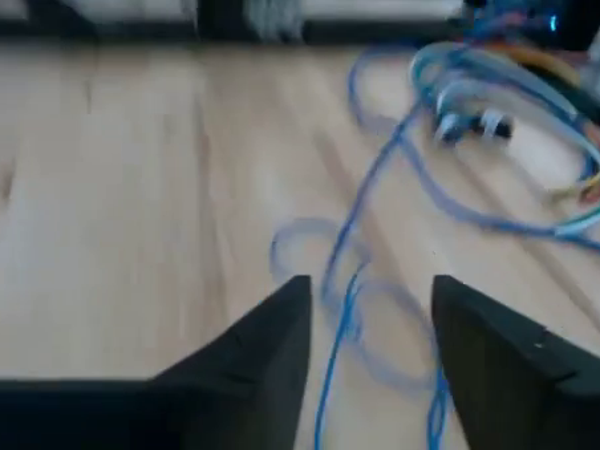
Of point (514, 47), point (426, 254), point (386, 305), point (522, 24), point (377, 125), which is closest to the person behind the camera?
point (386, 305)

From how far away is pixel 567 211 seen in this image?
32.8 cm

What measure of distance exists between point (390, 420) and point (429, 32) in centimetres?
49.5

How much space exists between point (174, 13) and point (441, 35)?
0.331 m

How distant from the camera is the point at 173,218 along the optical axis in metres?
0.294

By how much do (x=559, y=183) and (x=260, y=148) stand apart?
0.260m

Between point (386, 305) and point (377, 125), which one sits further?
point (377, 125)

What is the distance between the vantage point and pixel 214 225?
0.293 metres

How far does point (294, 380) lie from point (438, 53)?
52.0 centimetres

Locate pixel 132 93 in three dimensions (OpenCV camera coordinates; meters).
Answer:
(-0.154, -0.122, 0.407)

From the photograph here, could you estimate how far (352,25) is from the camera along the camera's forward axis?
532mm

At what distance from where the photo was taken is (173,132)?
367 mm

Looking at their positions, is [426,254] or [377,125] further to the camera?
[377,125]

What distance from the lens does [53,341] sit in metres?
0.226

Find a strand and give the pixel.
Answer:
(340, 305)

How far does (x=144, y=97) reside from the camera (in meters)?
0.403

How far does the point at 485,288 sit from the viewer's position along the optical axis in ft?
0.876

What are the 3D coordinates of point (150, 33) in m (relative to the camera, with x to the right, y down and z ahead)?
(-0.158, -0.204, 0.467)
